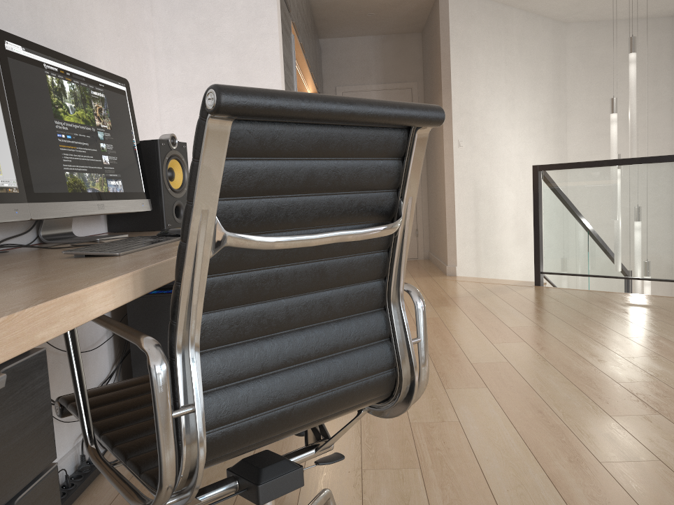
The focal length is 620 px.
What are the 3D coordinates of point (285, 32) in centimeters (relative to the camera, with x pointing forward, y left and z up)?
(331, 27, 117)

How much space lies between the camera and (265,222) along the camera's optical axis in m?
0.93

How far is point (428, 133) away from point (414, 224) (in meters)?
6.53

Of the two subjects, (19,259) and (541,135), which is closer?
(19,259)

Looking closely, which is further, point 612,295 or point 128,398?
point 612,295

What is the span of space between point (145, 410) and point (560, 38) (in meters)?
7.29

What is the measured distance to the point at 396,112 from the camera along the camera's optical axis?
0.98 metres

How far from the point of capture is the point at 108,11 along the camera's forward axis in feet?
7.91

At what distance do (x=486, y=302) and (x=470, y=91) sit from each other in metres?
2.45

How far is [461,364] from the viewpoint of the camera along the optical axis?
3.00 m

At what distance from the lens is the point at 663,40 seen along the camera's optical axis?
7288mm

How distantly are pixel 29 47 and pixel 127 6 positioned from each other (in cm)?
117

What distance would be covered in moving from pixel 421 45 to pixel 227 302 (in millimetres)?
7015

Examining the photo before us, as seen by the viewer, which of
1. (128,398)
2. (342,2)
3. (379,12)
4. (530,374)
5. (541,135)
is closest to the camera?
(128,398)

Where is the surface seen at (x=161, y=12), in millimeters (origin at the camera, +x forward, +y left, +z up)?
(2948, 833, 1144)

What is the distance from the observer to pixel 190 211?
827 millimetres

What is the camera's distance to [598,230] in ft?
15.7

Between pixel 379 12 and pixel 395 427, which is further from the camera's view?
pixel 379 12

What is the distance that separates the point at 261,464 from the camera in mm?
1150

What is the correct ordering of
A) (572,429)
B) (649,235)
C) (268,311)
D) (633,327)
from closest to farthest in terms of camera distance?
1. (268,311)
2. (572,429)
3. (633,327)
4. (649,235)

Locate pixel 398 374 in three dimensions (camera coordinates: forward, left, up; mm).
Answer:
(1194, -119, -236)

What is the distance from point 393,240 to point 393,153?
0.17 metres

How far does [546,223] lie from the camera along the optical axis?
5105mm
